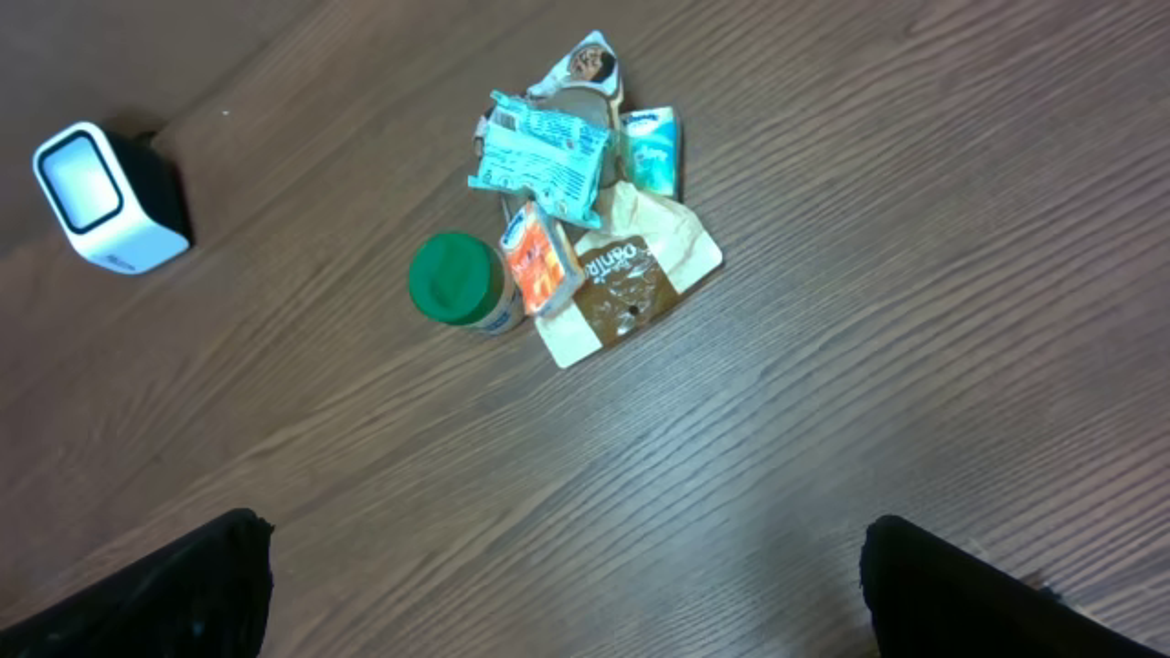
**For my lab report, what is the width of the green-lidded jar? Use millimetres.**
about 82mm

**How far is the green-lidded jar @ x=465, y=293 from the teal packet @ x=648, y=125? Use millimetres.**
about 189mm

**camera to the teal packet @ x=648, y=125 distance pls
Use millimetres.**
about 451mm

